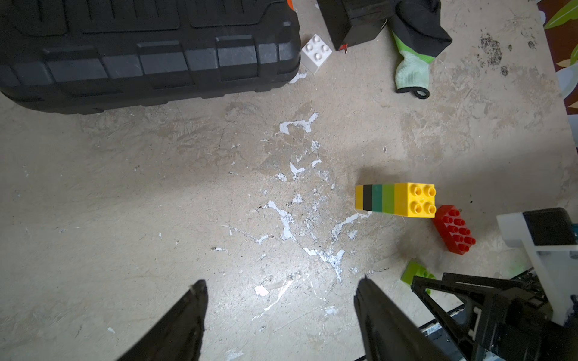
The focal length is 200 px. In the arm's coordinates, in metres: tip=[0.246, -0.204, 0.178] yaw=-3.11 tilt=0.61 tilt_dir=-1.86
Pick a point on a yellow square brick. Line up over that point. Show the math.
Yellow square brick: pixel (414, 196)
Going straight down, the gripper lands at: (258, 234)
Gap right in the picture ≈ 0.143 m
Gap up in the picture ≈ 0.043 m
Picture right, in the arm's axes = (cos(yaw), sin(yaw)) = (cos(-3.11), sin(-3.11)) = (-1.000, -0.032)
Picture up, in the arm's axes = (-sin(yaw), cos(yaw)) = (0.032, -1.000)
Move = gap right × picture right + gap up × picture up = 0.143 × (-1.000, -0.032) + 0.043 × (0.032, -1.000) = (-0.142, -0.048) m
New position = tip + move = (0.246, -0.204) + (-0.142, -0.048) = (0.104, -0.252) m
Distance to move = √((-0.142)² + (-0.048)²) = 0.150 m
Lined up already (within 0.02 m)? 0.150 ≥ 0.02, so no
